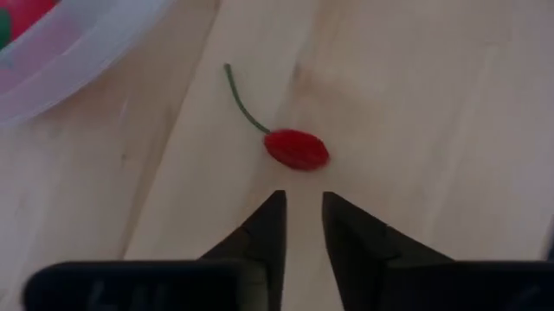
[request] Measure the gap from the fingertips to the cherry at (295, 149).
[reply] My estimate: 40 millimeters.
